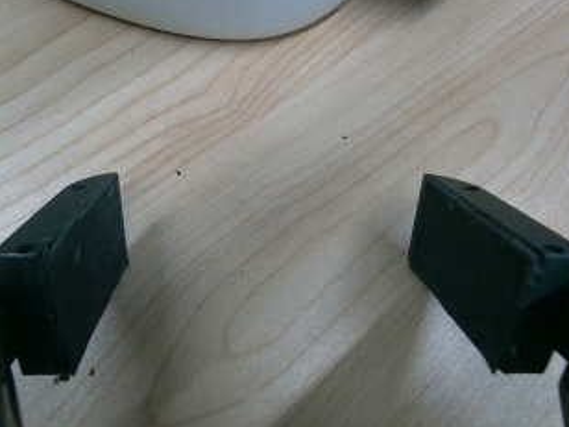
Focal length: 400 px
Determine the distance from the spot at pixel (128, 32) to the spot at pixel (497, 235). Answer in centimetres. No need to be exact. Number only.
13
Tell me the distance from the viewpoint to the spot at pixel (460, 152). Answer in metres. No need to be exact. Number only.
0.13
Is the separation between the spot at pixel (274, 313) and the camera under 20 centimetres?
Yes
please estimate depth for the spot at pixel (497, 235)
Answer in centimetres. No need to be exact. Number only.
7
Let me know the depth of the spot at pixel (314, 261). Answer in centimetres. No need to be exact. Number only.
11
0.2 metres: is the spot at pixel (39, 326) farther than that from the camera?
No
